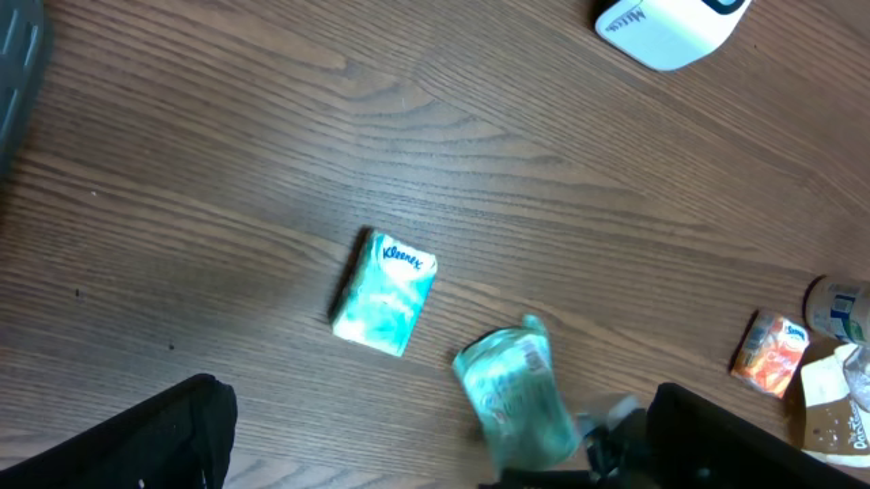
Need to know: does aligning with the small teal pack seen at 375,317 require a leftward move of the jaws?
Options: No | Yes
Yes
How far must you still advance to be level with the packet seen at 503,367?
Options: 191 mm | 366 mm
191 mm
What lateral correction lines the TCP up with the packet seen at 503,367?
Options: 52 mm right | 52 mm left
52 mm right
Work out how far the small teal pack seen at 375,317 is from the camera's viewpoint.
Options: 296 mm | 2468 mm | 600 mm | 1217 mm
296 mm
